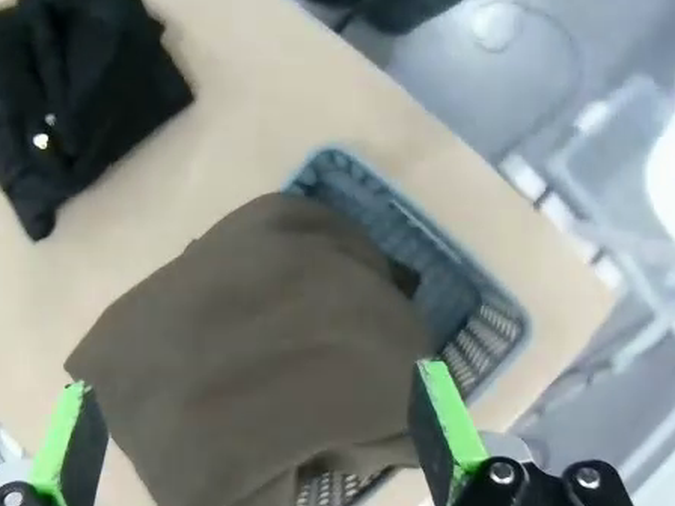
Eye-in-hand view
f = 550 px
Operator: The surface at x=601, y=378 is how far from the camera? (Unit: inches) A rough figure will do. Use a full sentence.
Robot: The range from the camera to the surface at x=601, y=378 is 56 in.
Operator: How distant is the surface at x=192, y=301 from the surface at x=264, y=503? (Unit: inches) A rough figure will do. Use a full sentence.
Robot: Measured point to point, the surface at x=264, y=503 and the surface at x=192, y=301 are 5 in apart.
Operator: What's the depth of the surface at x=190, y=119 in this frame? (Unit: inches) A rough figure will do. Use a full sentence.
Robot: The range from the camera to the surface at x=190, y=119 is 21 in.
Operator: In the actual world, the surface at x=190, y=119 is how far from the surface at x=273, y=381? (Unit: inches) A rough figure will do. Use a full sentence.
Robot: The actual distance between the surface at x=190, y=119 and the surface at x=273, y=381 is close to 12 in.
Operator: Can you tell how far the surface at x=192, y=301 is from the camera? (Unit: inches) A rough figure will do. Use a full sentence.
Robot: The estimated depth of the surface at x=192, y=301 from the camera is 14 in.
